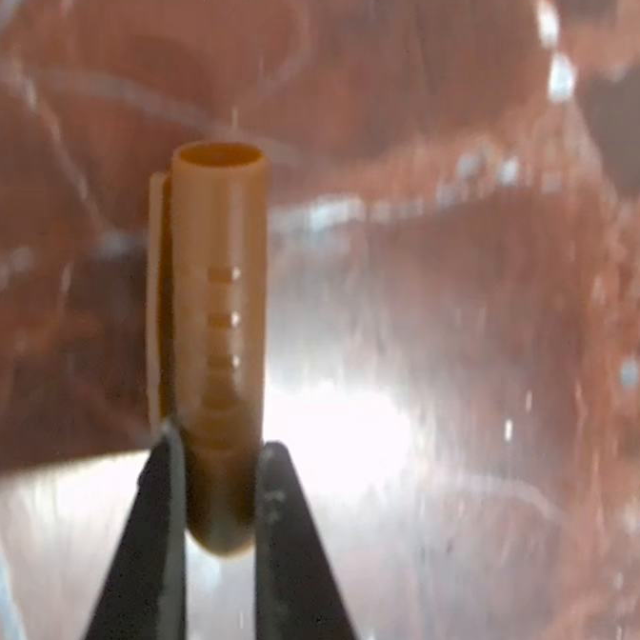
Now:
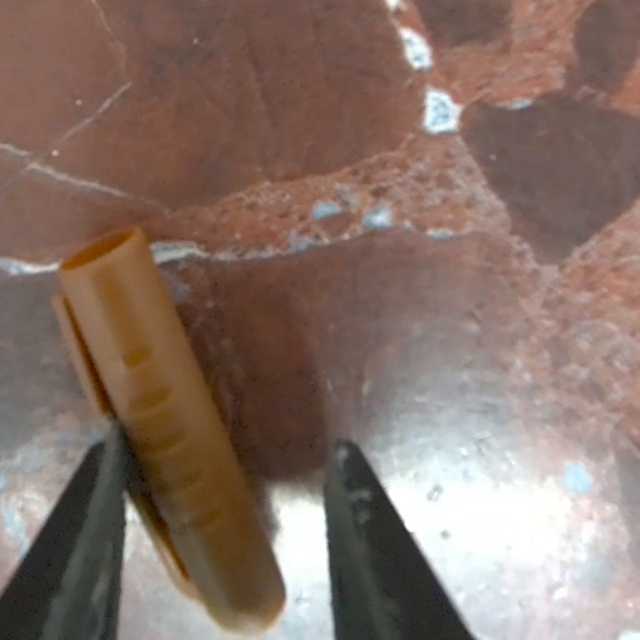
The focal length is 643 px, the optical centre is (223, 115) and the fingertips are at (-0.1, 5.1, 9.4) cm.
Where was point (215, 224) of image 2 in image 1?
[376, 178]
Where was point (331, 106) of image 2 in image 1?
[479, 73]
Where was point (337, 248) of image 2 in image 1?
[473, 197]
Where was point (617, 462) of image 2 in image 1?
out of view
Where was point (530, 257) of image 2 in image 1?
[614, 197]
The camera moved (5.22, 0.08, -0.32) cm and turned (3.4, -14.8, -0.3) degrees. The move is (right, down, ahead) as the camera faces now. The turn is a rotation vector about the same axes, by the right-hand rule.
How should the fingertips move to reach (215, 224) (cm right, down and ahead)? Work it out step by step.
Same point in image 1: (376, 178)
Lens distortion: small
Without the rotation = (376, 178) rotated by (-3.4, 14.8, 0.3) degrees = (569, 227)
Shift in x = 569 - 215 = 354 px
Pixels from centre = 569 - 223 = 346 px
Depth = (focal length * move right - pixels from centre * move ahead) / shift = (643 * 5.22 - 346 * (-0.32)) / 354 = (3356.46 - (-110.72)) / 354 = 3467.18 / 354 = 9.8 cm
Right of the camera = (x - centre x) * depth / focal length = (215 - 223) * 9.8 / 643 = -0.1 cm
Down from the camera = (y - centre y) * depth / focal length = (224 - 115) * 9.8 / 643 = 1.7 cm
Offset = (right, down, depth) - fingertips = (-0.1, 1.7, 9.8) - (-0.1, 5.1, 9.4) = (0.0, -3.4, 0.4) cm
Would closing now pinch that exact spot? no
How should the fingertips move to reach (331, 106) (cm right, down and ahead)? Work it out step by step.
Same point in image 1: (479, 73)
Lens distortion: small
Without the rotation = (479, 73) rotated by (-3.4, 14.8, 0.3) degrees = (698, 110)
Shift in x = 698 - 331 = 367 px
Pixels from centre = 698 - 223 = 475 px
Depth = (focal length * move right - pixels from centre * move ahead) / shift = (643 * 5.22 - 475 * (-0.32)) / 367 = (3356.46 - (-152)) / 367 = 3508.46 / 367 = 9.6 cm
Right of the camera = (x - centre x) * depth / focal length = (331 - 223) * 9.6 / 643 = 1.6 cm
Down from the camera = (y - centre y) * depth / focal length = (106 - 115) * 9.6 / 643 = -0.1 cm
Offset = (right, down, depth) - fingertips = (1.6, -0.1, 9.6) - (-0.1, 5.1, 9.4) = (1.7, -5.2, 0.2) cm
Would closing now pinch that exact spot? no
